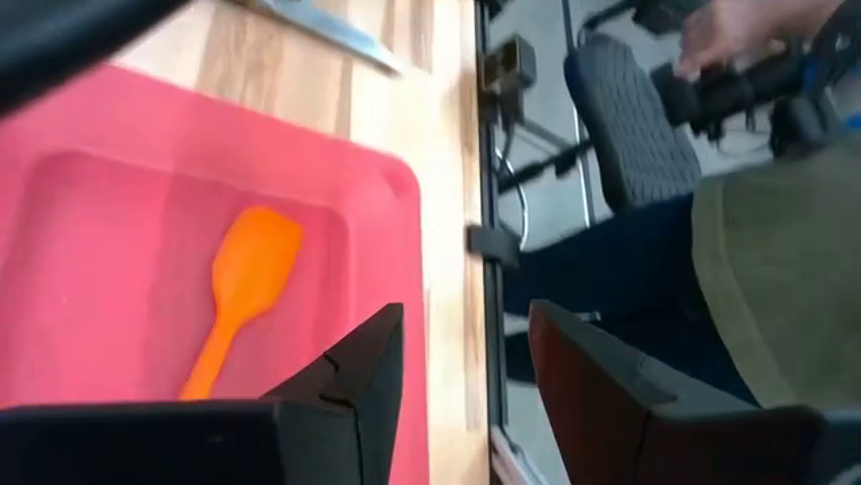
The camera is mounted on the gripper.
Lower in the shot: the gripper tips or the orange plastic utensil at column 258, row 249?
The gripper tips

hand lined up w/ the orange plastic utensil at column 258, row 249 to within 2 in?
No

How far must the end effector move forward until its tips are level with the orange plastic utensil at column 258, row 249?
About 5.6 in

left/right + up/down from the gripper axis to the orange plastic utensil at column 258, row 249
Left by 4.5 in, down by 1.3 in

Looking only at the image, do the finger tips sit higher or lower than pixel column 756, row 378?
Higher

